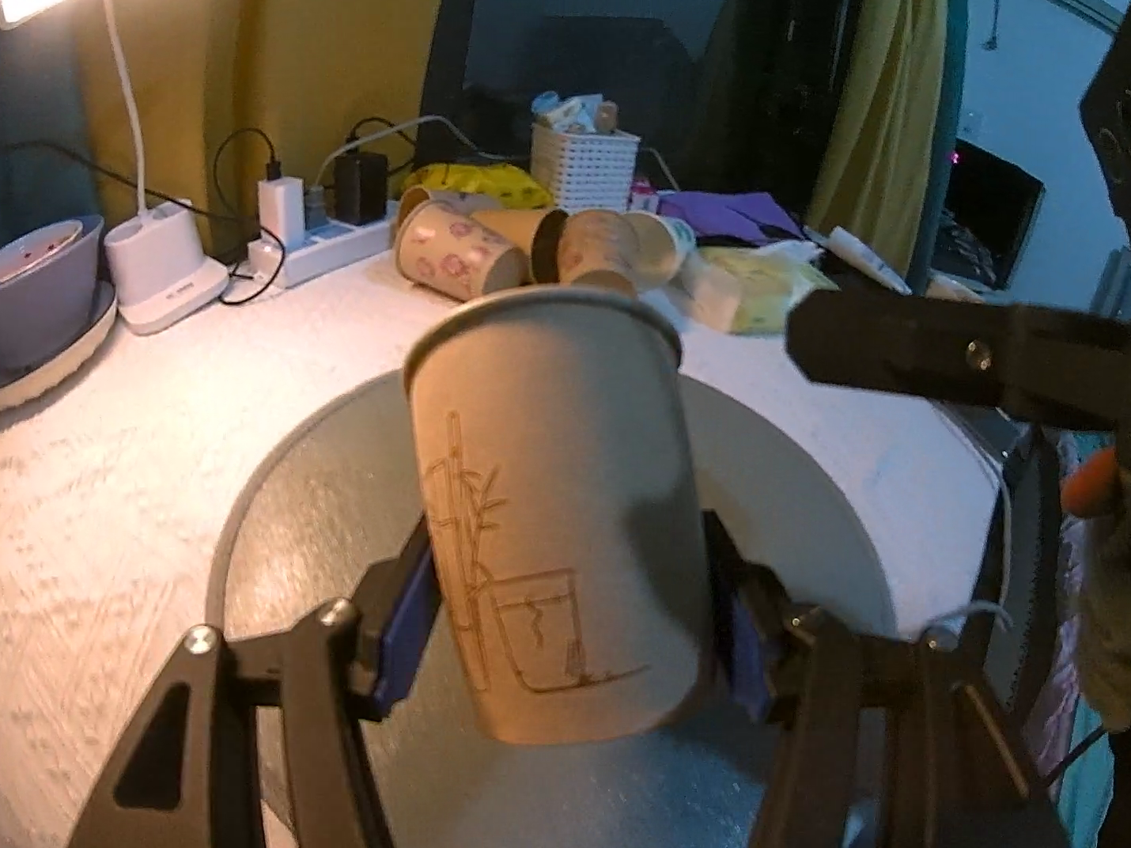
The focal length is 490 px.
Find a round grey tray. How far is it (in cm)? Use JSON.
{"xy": [599, 807], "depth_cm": 11.4}
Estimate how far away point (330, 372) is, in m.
0.275
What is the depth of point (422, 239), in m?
0.336
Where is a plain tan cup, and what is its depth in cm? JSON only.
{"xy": [554, 460], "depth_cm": 8.3}
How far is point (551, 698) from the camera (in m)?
0.072
